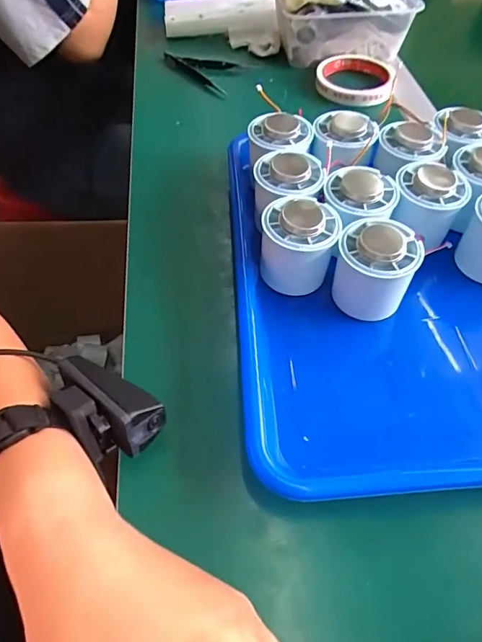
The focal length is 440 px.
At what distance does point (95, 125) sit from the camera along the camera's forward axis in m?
0.740

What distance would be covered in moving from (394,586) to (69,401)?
0.196 m

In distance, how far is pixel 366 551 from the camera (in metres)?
0.236

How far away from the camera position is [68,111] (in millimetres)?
698

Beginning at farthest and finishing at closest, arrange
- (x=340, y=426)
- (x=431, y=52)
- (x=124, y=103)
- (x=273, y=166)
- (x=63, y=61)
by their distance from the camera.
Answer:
(x=431, y=52), (x=124, y=103), (x=63, y=61), (x=273, y=166), (x=340, y=426)

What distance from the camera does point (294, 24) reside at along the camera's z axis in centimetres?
50.1

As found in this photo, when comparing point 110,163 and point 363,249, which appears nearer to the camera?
point 363,249

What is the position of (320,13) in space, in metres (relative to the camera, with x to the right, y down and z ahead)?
(0.090, -0.346, 0.485)

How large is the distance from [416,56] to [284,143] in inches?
55.77

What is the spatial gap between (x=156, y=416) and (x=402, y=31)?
0.545 metres

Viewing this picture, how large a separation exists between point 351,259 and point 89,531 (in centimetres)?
21.2

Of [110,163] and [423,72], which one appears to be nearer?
[110,163]

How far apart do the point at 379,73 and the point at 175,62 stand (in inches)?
9.91

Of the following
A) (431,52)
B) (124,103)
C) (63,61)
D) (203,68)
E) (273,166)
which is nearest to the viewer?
(273,166)

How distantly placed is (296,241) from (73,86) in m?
0.559

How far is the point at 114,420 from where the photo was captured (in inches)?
9.24

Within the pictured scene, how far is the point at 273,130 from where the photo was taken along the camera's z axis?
1.174ft

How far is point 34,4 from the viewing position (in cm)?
53.5

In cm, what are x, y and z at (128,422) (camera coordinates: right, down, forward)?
(-5.9, 5.3, 23.3)

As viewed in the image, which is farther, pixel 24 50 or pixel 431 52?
pixel 431 52

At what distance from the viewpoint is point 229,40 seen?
57.3 centimetres

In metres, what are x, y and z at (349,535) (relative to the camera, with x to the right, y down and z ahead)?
(0.060, 0.118, 0.241)

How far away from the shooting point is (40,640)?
16.1 centimetres
